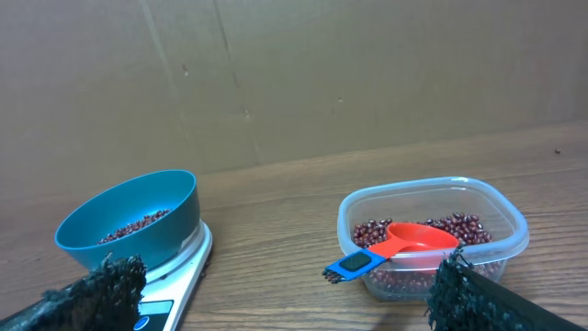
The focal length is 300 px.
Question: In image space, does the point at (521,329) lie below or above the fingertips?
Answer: The point at (521,329) appears below the fingertips in the frame.

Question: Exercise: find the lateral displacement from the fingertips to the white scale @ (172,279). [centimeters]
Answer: Just about 14 cm left.

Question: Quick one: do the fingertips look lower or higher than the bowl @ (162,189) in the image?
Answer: The fingertips are lower in the image.

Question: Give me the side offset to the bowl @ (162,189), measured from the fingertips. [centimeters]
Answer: Estimate: 20 cm left.

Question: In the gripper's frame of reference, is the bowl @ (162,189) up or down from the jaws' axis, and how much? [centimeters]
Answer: The gripper's vertical error to the bowl @ (162,189), expressed in its own frame, is 15 cm down.

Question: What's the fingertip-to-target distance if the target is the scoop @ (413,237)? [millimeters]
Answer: Around 223 mm to the scoop @ (413,237).

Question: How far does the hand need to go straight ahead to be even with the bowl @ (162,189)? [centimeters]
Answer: Around 32 cm forward.

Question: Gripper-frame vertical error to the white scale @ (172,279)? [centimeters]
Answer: Go 20 cm down.

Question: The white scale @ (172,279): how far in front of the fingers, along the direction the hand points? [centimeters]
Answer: Approx. 19 cm.

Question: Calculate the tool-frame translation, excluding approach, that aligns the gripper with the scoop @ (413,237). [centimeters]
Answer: The gripper should go 12 cm right and 11 cm down.

